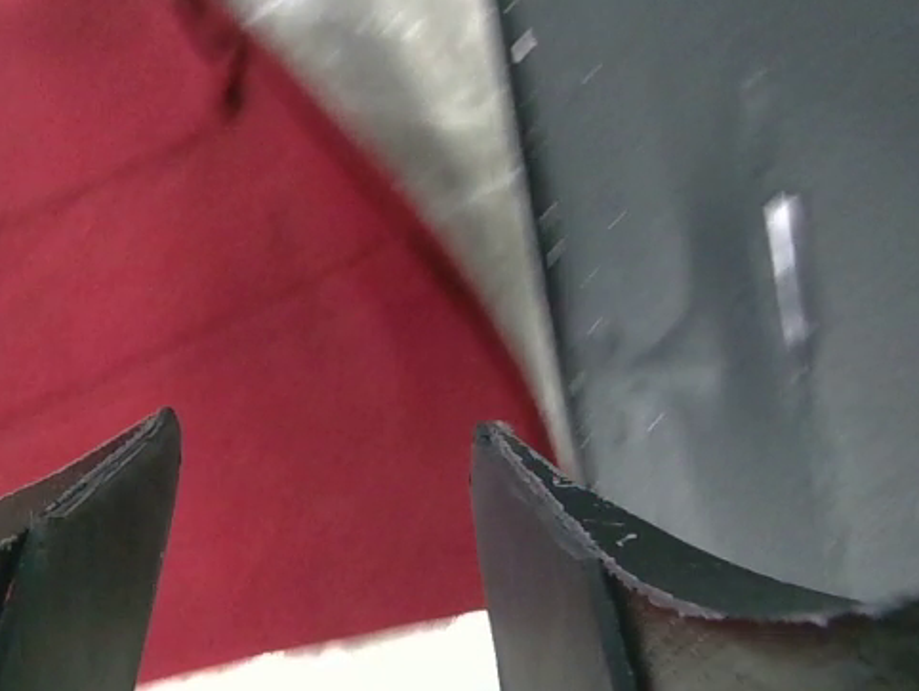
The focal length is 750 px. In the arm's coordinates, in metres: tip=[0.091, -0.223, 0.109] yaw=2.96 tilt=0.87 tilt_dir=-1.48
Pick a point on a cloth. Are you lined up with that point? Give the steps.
Cloth: pixel (73, 218)
Where the gripper would land if it went straight down: (430, 387)
Gap right in the image: about -0.136 m
Gap up in the image: about 0.057 m
Image right, in the arm's axes = (cos(yaw), sin(yaw)) = (cos(2.96), sin(2.96)) = (-0.984, 0.181)
Image up, in the arm's axes = (-sin(yaw), cos(yaw)) = (-0.181, -0.984)
Move = gap right * image right + gap up * image up = -0.136 * (-0.984, 0.181) + 0.057 * (-0.181, -0.984) = (0.124, -0.081) m
Target = tip + move = (0.091, -0.223) + (0.124, -0.081) = (0.215, -0.304) m
Length of the move = sqrt(0.124^2 + (-0.081)^2) = 0.148 m
Lined up (within 0.02 m)? 0.148 >= 0.02, so no
